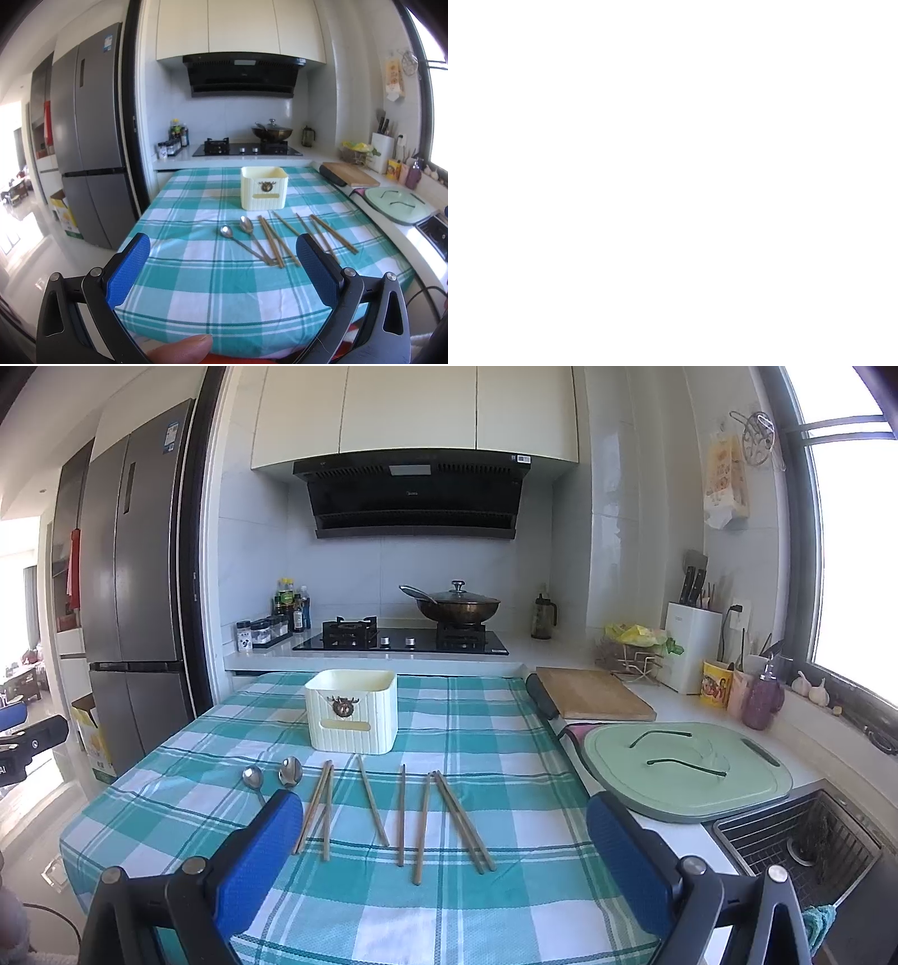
what depth is the fridge seen at <89, 139> at
I need it in cm.
Around 91.4cm.
Depth difference? the cream utensil holder seen at <264, 188> vs. the teal checked tablecloth seen at <195, 280>. I need it in cm.
Something like 22.8cm.
What distance is pixel <86, 186> from the camera at, in cm?
105.7cm or so.
